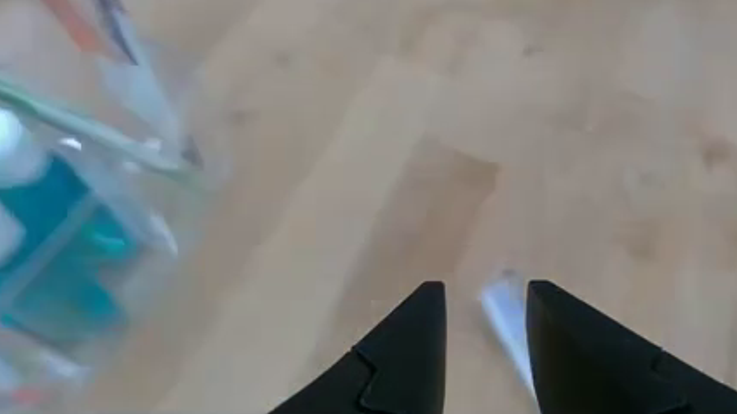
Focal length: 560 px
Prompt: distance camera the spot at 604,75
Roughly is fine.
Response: 34 centimeters

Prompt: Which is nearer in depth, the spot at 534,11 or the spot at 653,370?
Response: The spot at 653,370

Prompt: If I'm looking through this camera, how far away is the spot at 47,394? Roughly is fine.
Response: 25 centimeters

